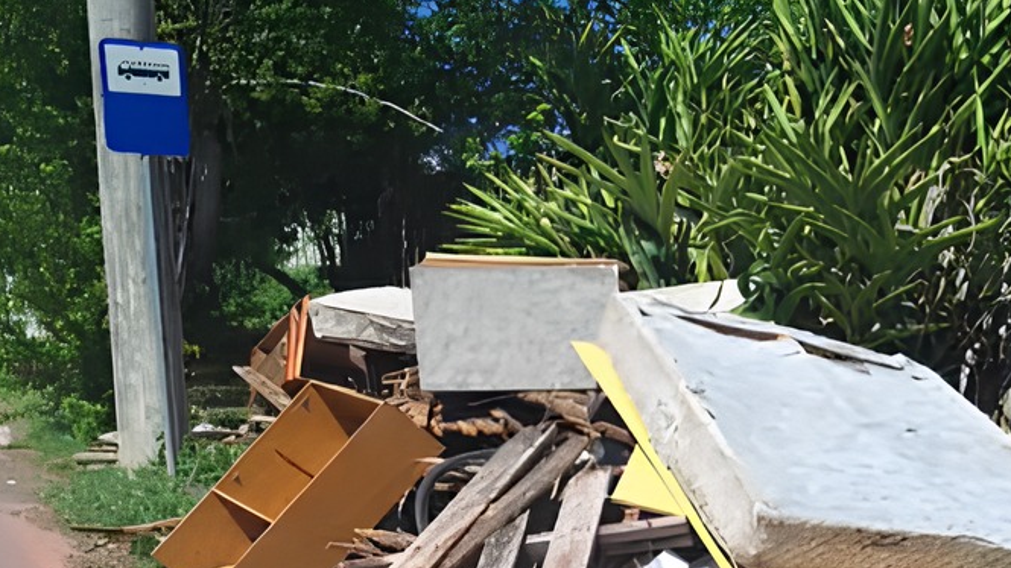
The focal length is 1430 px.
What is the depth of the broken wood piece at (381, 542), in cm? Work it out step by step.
Endpoints: (353, 541), (415, 541)
Actual size: about 29.0 cm
Apparent size = 415 - 353 = 62 px
Depth = focal length * actual size / apparent size = 1430 * 29.0 / 62 = 668.9 cm
